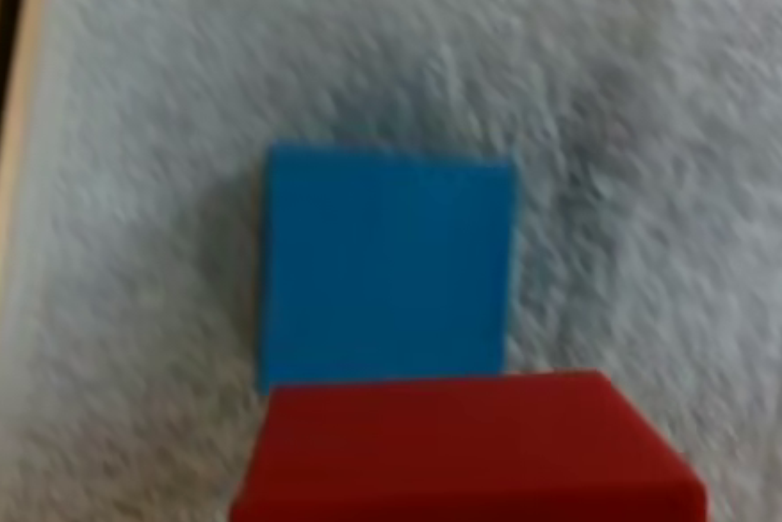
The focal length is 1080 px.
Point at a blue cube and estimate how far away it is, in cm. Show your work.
Location: (385, 278)
Endpoints: (263, 267), (508, 278)
Span in the image = √((508 − 263)² + (278 − 267)²) = 245 px
True span ≈ 3.9 cm
Distance = focal length × true span ÷ span in the image = 1080 × 3.9 ÷ 245 = 17.2 cm
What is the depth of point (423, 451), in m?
0.10
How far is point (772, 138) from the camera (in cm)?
22.1
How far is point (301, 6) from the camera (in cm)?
20.2
